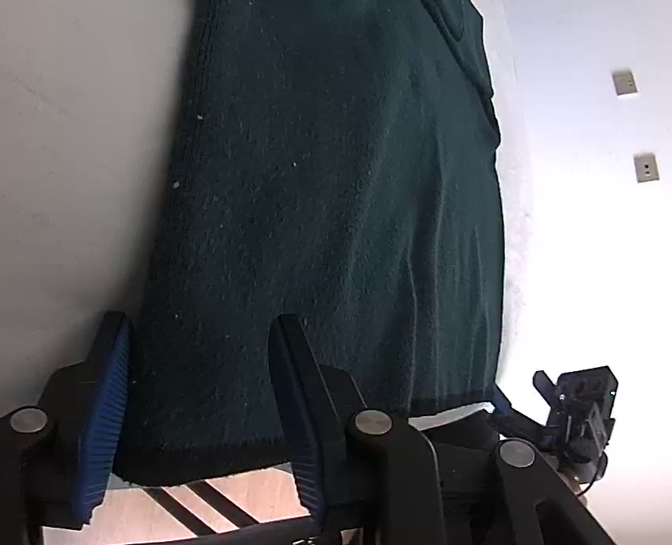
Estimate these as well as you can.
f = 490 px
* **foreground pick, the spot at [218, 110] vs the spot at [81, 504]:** spot at [81, 504]
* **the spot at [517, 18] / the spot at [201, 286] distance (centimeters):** 241.0
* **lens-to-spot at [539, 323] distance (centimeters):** 185.1
